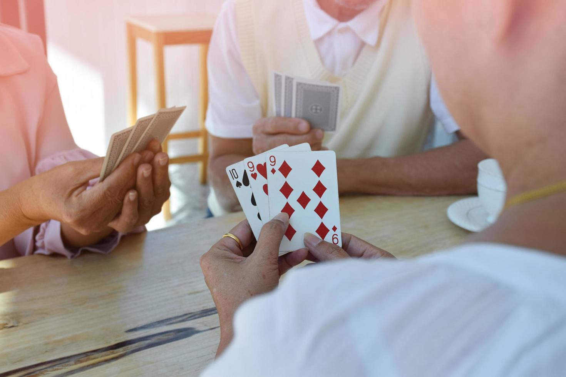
The camera sees the stool leg near (162, 99) at a depth of 9 feet.
A string stretched from pixel (293, 16) to the stool leg near (162, 99) would measure 4 feet.
Pixel (293, 16) appears at a camera distance of 5 feet.
Looking through the camera, the wooden stool is about 8 feet away.
In this image, the depth of pixel (90, 201) is roughly 4 feet.
